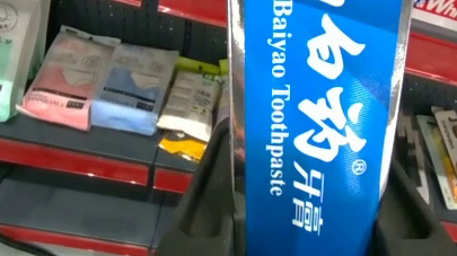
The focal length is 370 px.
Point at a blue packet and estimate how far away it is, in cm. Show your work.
Position in the image: (129, 99)
Edge pixels: (107, 80), (164, 97)
Size in pixels = √((164 − 107)² + (97 − 80)²) = 59 px
Real size ≈ 11.2 cm
Distance from the camera = focal length × real size ÷ size in pixels = 370 × 11.2 ÷ 59 = 70.2 cm
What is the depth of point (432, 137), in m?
0.843
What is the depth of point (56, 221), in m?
0.964
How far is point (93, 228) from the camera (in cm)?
97.7
